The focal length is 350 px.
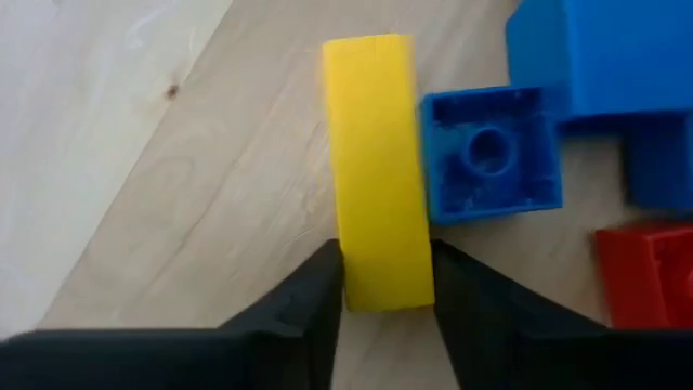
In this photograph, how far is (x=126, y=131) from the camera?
0.103m

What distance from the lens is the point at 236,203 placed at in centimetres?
10.3

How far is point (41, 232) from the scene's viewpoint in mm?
105

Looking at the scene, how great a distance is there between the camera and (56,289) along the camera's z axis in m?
0.106

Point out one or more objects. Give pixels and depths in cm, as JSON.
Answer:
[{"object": "yellow bar block", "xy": [373, 172], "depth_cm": 9.3}, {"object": "small red block", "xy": [644, 270], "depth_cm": 8.6}, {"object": "small blue block", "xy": [493, 152], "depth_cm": 9.1}]

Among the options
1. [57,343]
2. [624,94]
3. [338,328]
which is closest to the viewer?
[57,343]

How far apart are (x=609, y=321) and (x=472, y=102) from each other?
76 mm

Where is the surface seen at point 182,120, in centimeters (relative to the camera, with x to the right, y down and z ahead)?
(-4.9, -2.3, 10.2)

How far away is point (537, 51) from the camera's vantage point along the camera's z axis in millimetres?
85

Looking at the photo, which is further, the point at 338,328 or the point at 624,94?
the point at 338,328

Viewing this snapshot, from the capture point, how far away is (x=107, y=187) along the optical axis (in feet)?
0.340

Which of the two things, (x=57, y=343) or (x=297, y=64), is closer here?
(x=57, y=343)

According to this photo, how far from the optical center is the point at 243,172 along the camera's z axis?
0.102 meters

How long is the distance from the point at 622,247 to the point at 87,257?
0.499 feet

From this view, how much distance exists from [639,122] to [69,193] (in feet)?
0.524

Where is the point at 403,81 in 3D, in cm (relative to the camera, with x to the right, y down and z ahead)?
(1.4, -3.0, 9.1)

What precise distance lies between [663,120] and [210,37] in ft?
0.400

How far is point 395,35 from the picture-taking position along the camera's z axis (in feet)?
0.296
